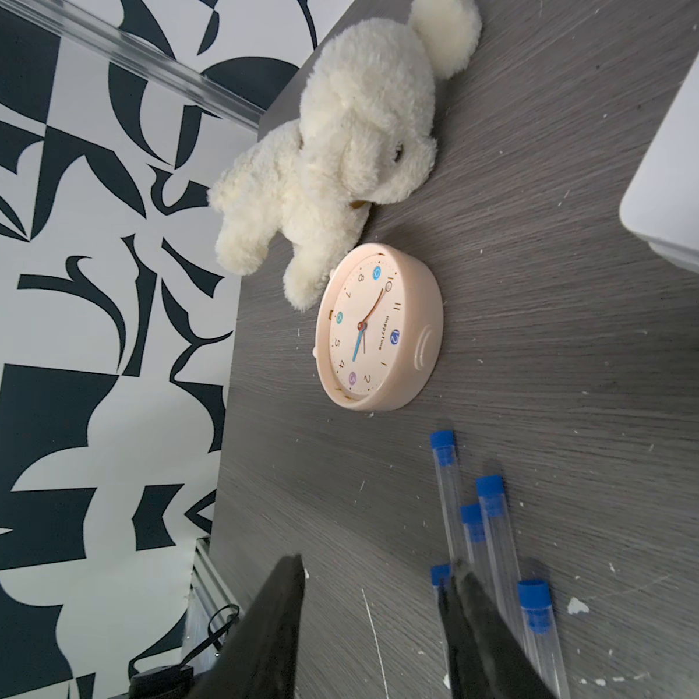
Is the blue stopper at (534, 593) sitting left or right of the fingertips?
right
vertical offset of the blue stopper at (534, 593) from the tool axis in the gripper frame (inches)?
4.0 down
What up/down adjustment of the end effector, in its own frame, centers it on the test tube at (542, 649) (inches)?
4.8 down
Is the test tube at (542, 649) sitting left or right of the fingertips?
right
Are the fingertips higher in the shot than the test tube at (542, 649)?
yes
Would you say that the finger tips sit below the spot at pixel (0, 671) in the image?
no
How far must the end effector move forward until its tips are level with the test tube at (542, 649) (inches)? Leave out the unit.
2.0
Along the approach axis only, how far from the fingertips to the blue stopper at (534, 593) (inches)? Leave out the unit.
2.5
